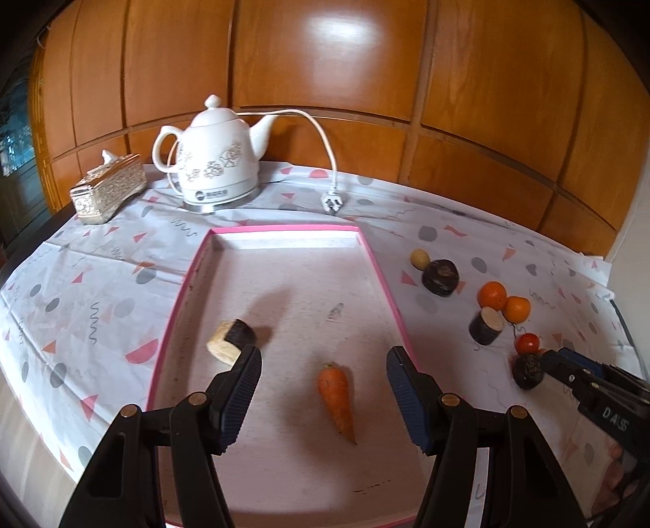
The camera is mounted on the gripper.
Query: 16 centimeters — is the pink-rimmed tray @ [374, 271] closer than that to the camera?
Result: no
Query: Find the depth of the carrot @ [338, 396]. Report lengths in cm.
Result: 15.7 centimeters
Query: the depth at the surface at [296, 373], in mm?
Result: 186 millimeters
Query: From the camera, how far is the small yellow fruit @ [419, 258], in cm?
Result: 30.0 centimeters
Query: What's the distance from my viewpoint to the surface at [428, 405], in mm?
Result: 71 millimeters
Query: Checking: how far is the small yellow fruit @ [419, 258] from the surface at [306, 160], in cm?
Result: 32.6 centimeters
